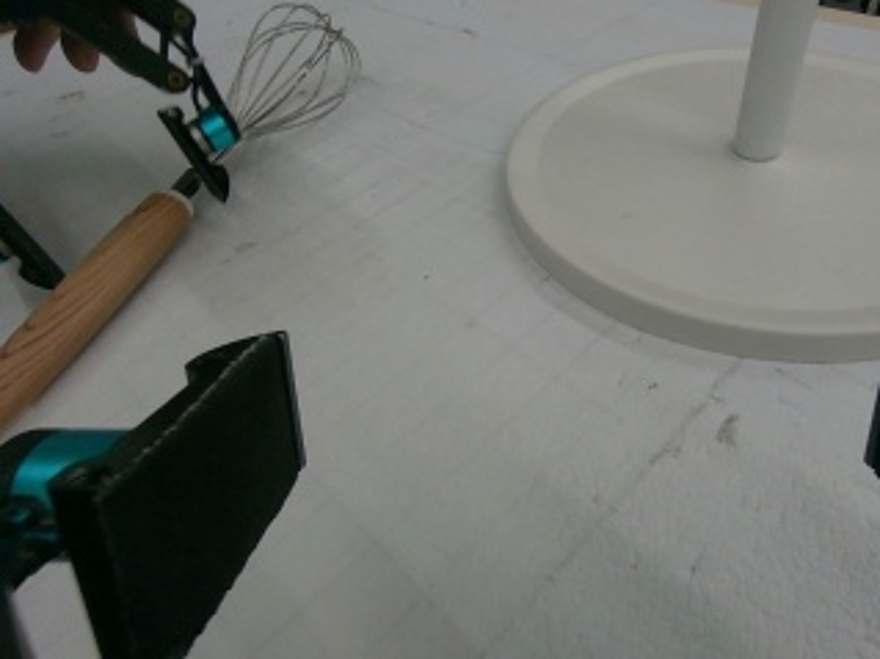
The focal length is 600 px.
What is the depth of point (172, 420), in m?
0.066
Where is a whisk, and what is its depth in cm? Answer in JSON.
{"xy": [296, 73], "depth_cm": 36.5}
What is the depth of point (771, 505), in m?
0.147
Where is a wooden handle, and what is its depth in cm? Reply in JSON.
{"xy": [70, 318], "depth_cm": 19.9}
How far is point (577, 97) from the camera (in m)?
0.283
